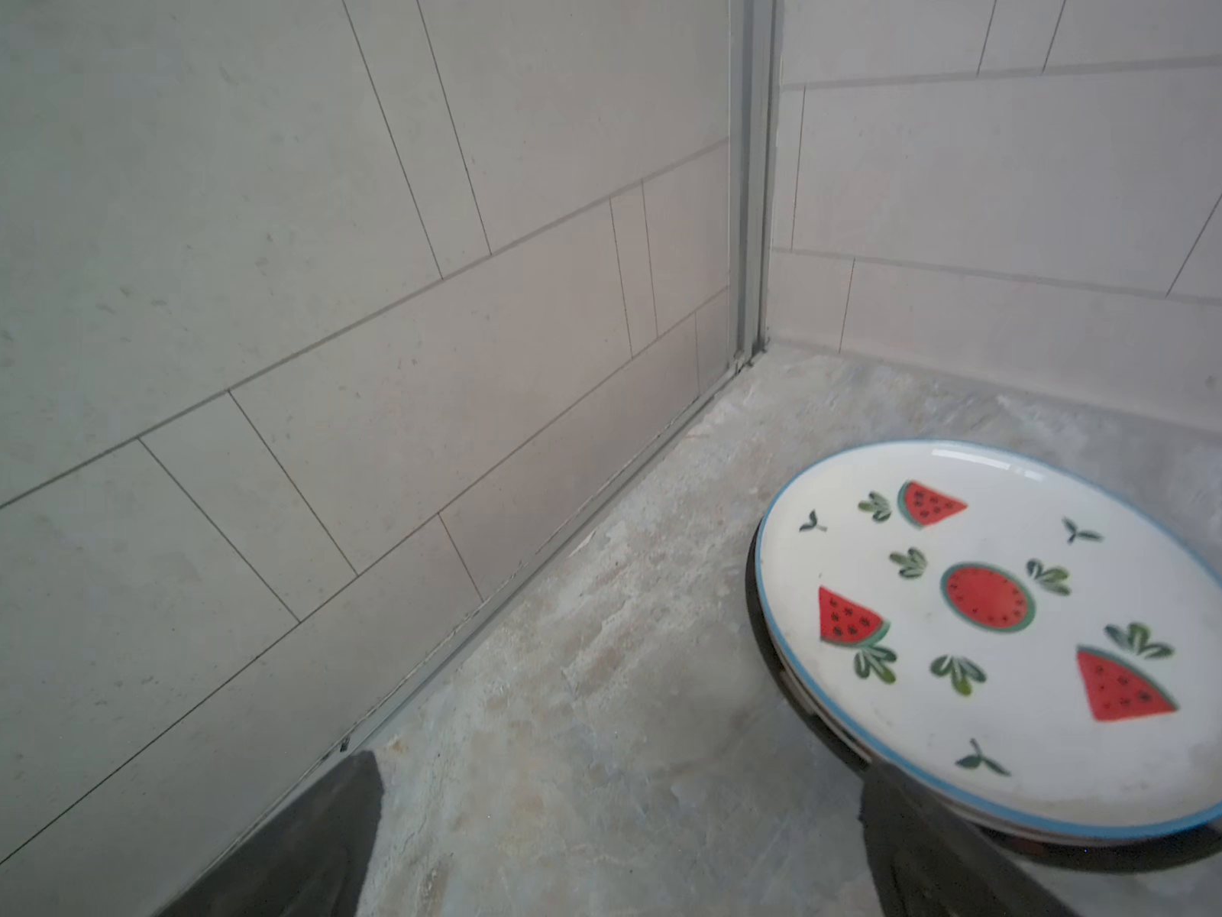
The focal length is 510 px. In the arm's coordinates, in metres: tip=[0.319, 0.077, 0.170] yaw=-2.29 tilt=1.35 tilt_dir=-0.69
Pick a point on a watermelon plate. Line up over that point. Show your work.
Watermelon plate: at (1016, 627)
Where the gripper would land: below the image
Offset right in the image ≈ 0.176 m
Offset up in the image ≈ 0.104 m
Image right, in the arm's axes = (cos(yaw), sin(yaw)) = (cos(-2.29), sin(-2.29)) = (-0.659, -0.752)
Image up, in the arm's axes = (-sin(yaw), cos(yaw)) = (0.752, -0.659)
Move = offset right × image right + offset up × image up = 0.176 × (-0.659, -0.752) + 0.104 × (0.752, -0.659) = (-0.038, -0.201) m
New position = tip + move = (0.319, 0.077) + (-0.038, -0.201) = (0.281, -0.124) m
Length of the move = √((-0.038)² + (-0.201)²) = 0.205 m
Already lined up (within 0.02 m)? 0.205 ≥ 0.02, so no
